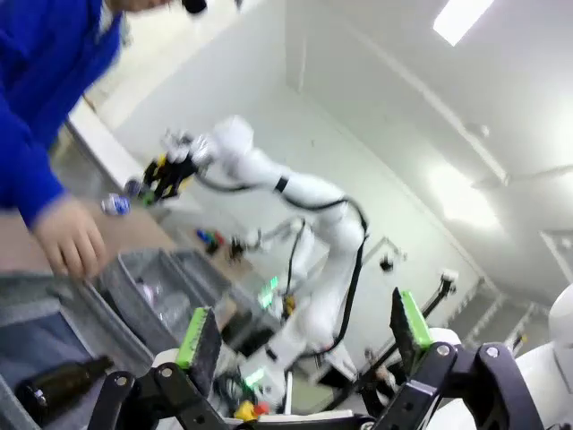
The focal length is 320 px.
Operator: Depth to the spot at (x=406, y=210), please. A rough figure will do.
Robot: 12 ft
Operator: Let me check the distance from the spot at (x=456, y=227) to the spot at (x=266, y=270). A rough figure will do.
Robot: 7 ft
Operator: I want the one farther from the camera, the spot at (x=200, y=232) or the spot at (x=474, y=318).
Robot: the spot at (x=474, y=318)
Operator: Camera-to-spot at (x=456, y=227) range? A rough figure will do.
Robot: 11 ft
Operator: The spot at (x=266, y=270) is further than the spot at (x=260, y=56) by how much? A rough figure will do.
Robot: 3 ft
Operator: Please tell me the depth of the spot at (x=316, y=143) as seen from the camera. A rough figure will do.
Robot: 12 ft
